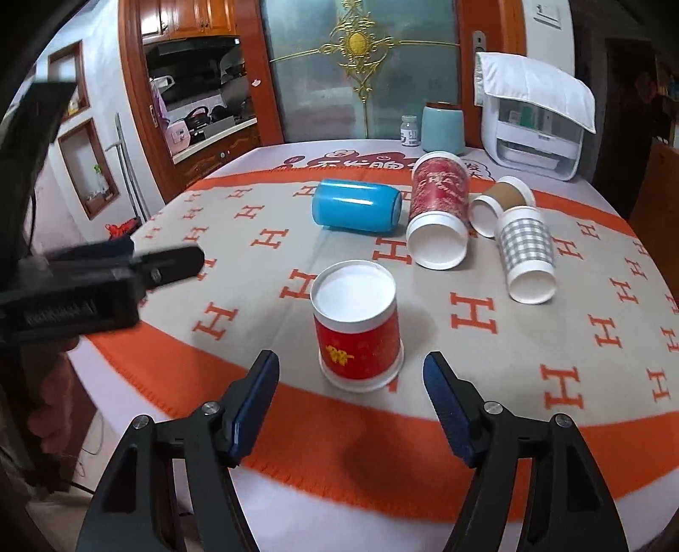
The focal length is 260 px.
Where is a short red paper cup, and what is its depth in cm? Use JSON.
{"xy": [358, 325], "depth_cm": 14.7}
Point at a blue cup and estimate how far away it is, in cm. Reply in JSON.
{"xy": [356, 206], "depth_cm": 30.2}
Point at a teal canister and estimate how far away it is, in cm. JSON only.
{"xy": [441, 128], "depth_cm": 50.8}
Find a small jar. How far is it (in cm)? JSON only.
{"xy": [409, 130], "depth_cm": 59.5}
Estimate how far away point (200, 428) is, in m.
0.064
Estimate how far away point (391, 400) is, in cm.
18.4
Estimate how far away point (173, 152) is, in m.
1.158
